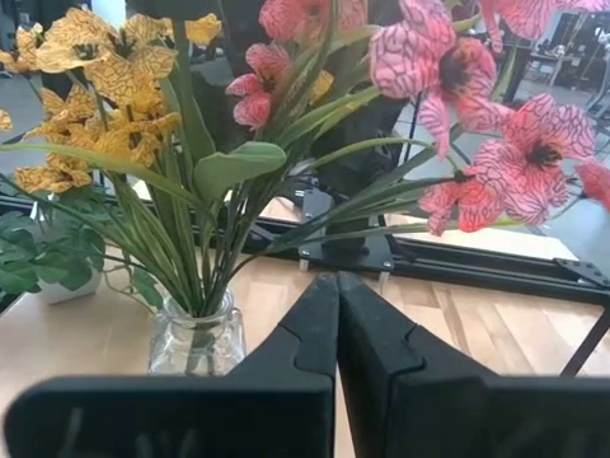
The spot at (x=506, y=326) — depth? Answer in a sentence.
Relative to the camera, the spot at (x=506, y=326) sits at a depth of 49.7 cm.
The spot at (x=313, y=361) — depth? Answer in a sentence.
Relative to the camera, the spot at (x=313, y=361) sits at a depth of 6.3 cm.
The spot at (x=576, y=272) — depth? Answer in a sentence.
Relative to the camera, the spot at (x=576, y=272) sits at a depth of 59.1 cm.
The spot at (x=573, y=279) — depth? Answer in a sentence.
Relative to the camera, the spot at (x=573, y=279) sits at a depth of 58.4 cm.
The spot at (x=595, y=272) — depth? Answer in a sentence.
Relative to the camera, the spot at (x=595, y=272) sits at a depth of 59.8 cm.
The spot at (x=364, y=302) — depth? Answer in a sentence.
Relative to the camera, the spot at (x=364, y=302) sits at a depth of 8.7 cm.
